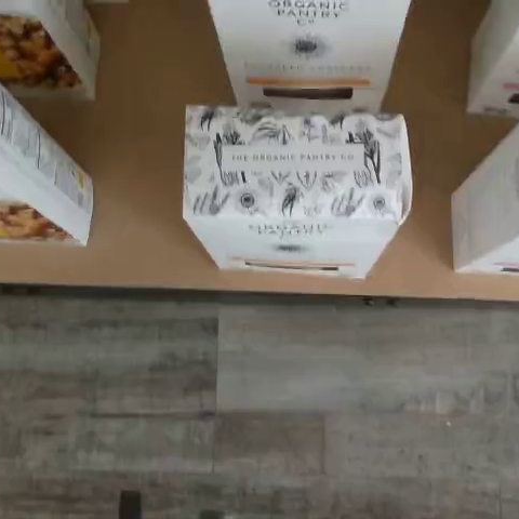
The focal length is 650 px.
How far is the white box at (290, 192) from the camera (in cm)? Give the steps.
True size ≈ 12.3 cm
Edges: (185, 187), (411, 198)
Size in pixels = √((411 − 185)² + (198 − 187)²) = 226 px
Distance = focal length × true size / size in pixels = 650 × 12.3 / 226 = 35.4 cm
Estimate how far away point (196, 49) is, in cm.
56.6
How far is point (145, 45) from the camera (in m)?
0.57
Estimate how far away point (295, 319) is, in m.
0.60
